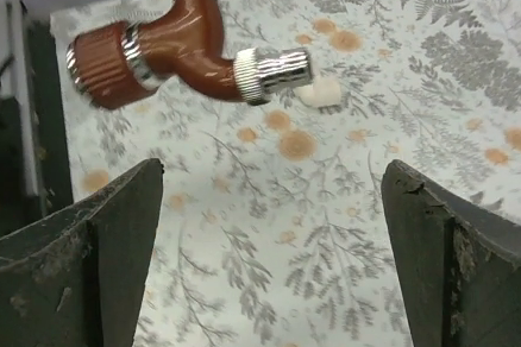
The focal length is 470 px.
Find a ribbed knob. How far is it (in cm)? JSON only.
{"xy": [101, 73], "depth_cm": 19.7}
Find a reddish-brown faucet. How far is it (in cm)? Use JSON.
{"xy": [121, 61], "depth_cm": 19.7}
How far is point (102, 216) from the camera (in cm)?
10.0
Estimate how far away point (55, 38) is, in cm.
62.8
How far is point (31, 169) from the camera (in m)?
0.486
